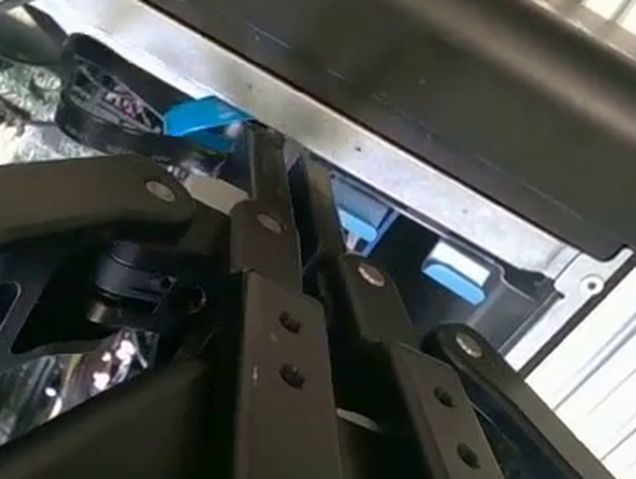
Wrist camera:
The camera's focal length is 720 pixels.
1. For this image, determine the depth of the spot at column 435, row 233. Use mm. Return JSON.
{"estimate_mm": 188}
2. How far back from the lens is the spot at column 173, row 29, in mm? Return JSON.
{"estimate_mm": 156}
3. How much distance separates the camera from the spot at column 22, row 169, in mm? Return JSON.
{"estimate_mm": 96}
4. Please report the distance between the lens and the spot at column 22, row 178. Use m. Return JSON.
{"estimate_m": 0.094}
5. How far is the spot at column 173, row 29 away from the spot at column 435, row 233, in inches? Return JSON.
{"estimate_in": 3.3}
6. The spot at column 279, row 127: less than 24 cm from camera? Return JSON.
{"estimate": true}
